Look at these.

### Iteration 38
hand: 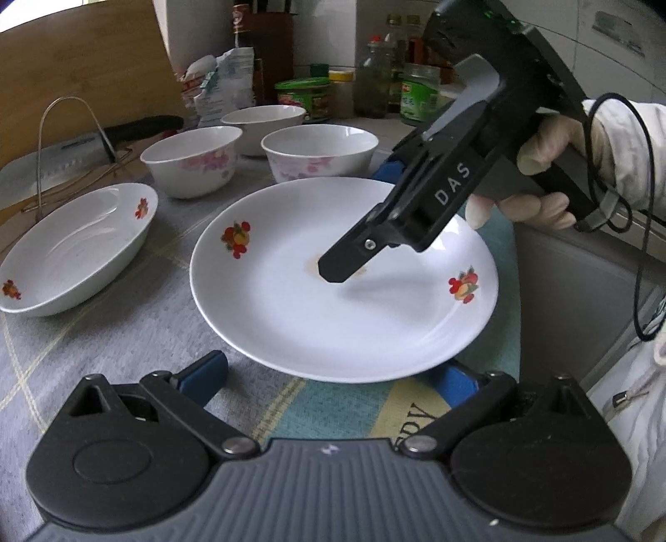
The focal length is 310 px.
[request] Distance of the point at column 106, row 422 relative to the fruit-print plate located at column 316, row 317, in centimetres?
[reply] approx 13.5 cm
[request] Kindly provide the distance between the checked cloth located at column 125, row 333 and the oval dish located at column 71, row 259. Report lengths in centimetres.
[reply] Approximately 14.2 cm.

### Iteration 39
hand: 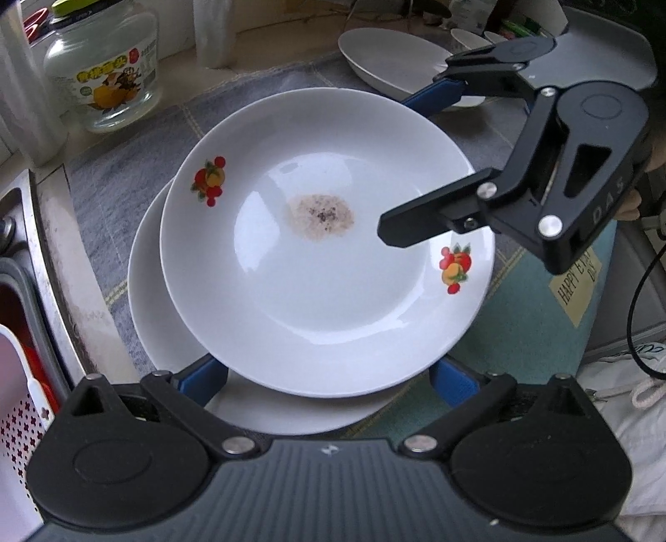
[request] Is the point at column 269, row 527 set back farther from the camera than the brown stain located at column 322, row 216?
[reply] No

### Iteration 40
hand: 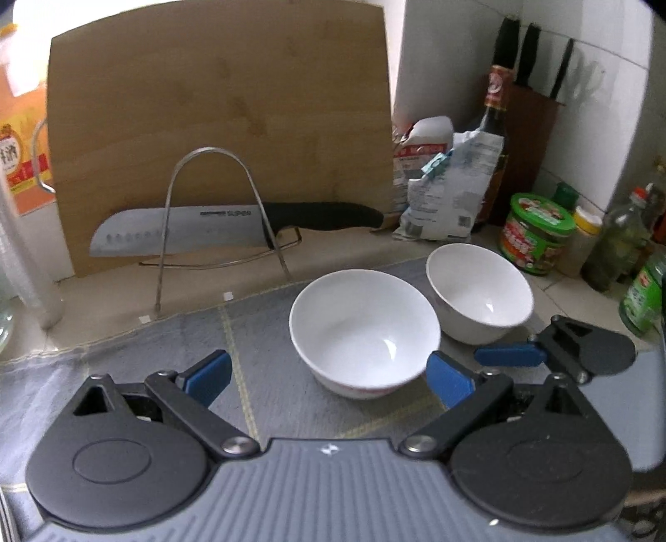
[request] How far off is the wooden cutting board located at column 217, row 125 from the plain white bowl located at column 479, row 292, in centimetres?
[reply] Approximately 31.0 cm.

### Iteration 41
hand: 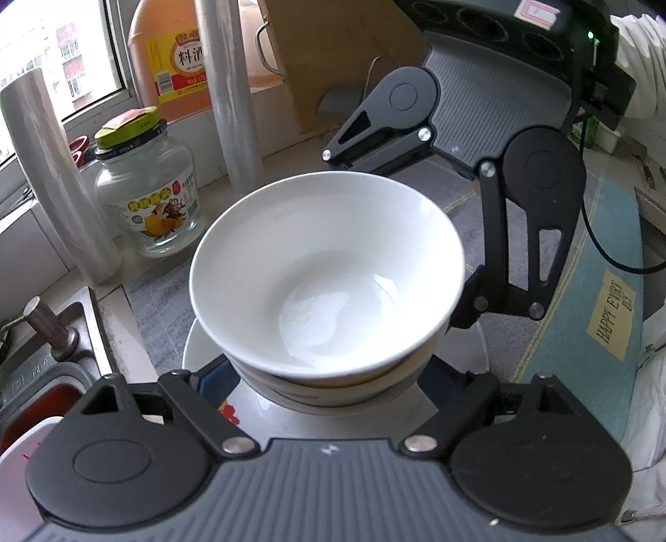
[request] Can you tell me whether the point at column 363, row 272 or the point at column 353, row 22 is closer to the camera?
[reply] That's the point at column 363, row 272.
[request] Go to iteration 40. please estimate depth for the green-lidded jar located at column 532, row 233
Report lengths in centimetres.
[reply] It's 33.1 cm away.
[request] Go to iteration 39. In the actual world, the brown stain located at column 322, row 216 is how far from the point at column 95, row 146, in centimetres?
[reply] roughly 23.2 cm
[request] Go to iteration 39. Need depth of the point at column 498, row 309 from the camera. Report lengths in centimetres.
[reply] It's about 21.3 cm away.
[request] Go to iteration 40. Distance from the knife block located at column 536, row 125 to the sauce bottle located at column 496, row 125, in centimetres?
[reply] My estimate is 9.1 cm.
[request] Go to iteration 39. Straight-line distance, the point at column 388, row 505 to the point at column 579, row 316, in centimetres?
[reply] I'd say 29.8 cm.
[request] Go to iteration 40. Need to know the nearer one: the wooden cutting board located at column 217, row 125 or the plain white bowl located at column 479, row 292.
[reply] That's the wooden cutting board.
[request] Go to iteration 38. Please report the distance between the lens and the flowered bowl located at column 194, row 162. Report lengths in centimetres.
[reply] 25.4 cm or so.
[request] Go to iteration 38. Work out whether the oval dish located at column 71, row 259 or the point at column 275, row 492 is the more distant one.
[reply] That would be the oval dish located at column 71, row 259.
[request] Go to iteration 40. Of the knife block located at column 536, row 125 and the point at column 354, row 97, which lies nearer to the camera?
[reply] I'd say the point at column 354, row 97.
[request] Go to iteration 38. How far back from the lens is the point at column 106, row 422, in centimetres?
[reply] Approximately 5.7 cm.
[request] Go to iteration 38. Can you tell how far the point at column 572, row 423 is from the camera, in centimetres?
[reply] 5.3 cm.
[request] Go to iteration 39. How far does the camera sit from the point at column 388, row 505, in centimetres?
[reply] 4.3 cm from the camera.
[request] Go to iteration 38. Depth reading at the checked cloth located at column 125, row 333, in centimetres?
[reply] Around 17.0 cm.
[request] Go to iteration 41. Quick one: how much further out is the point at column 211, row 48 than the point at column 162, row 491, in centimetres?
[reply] The gap is 19.5 cm.
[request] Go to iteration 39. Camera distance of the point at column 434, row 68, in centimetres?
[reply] That's 32.8 cm.
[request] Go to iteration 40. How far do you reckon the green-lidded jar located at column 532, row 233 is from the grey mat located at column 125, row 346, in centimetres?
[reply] Close to 47.8 cm.
